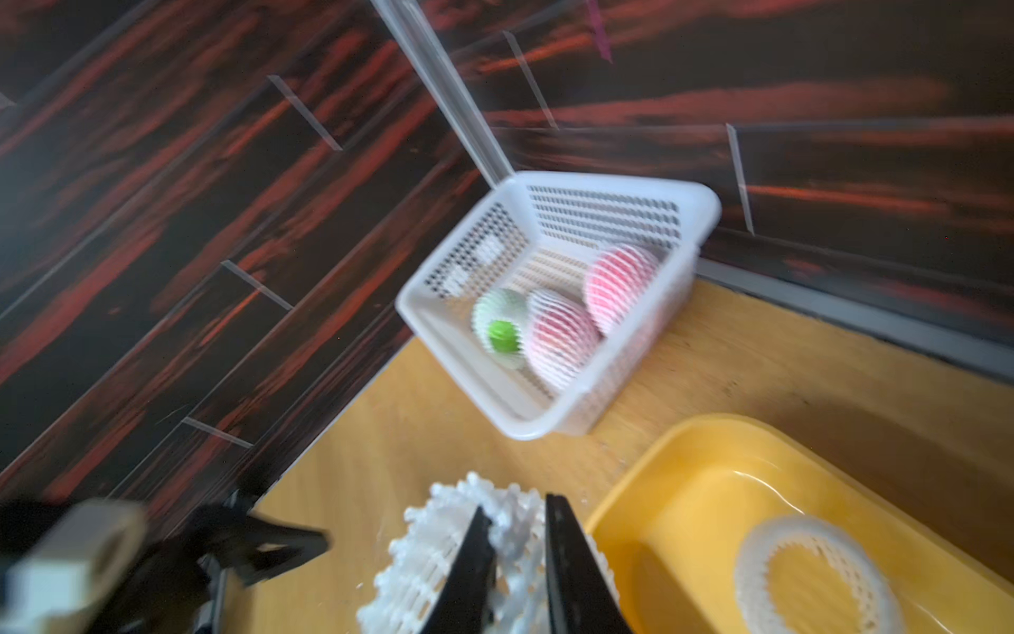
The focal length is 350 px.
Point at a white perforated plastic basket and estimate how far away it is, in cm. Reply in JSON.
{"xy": [529, 236], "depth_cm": 58.3}
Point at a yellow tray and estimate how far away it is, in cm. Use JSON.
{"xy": [723, 474], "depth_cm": 26.5}
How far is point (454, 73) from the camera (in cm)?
55.8
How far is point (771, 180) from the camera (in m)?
0.281
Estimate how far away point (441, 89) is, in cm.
58.6
